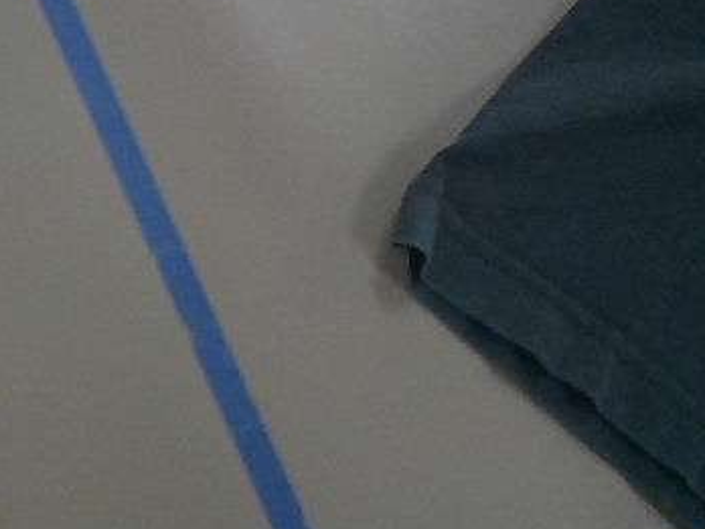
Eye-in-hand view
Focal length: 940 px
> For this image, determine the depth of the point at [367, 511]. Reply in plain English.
From the viewpoint of this photo, the point at [367, 511] is 280 millimetres away.
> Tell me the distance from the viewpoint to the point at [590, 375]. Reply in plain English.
Seen from the camera, the point at [590, 375] lies at a depth of 307 millimetres.
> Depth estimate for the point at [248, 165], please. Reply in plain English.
Along the camera's viewing axis, the point at [248, 165] is 294 millimetres out.
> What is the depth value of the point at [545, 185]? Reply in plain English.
The estimated depth of the point at [545, 185] from the camera is 317 millimetres.
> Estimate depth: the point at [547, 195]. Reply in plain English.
The distance from the camera to the point at [547, 195] comes out to 317 millimetres.
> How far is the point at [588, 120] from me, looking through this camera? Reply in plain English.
The point at [588, 120] lies at roughly 320 millimetres from the camera.
